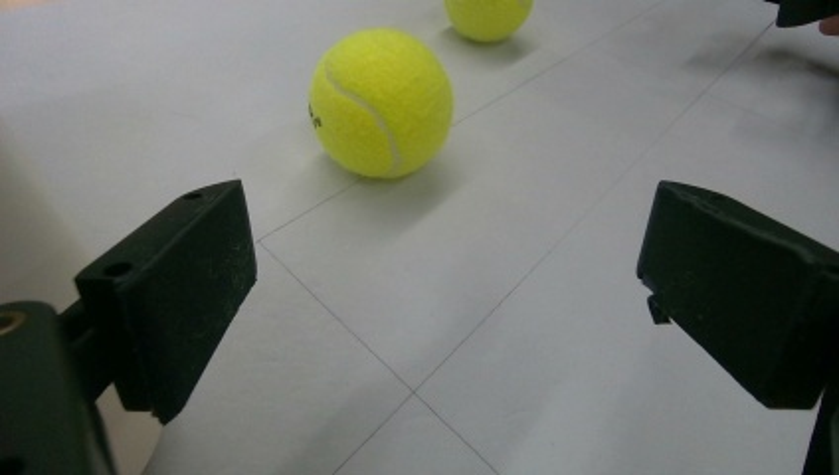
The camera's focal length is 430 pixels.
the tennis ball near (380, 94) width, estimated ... 0.061 meters
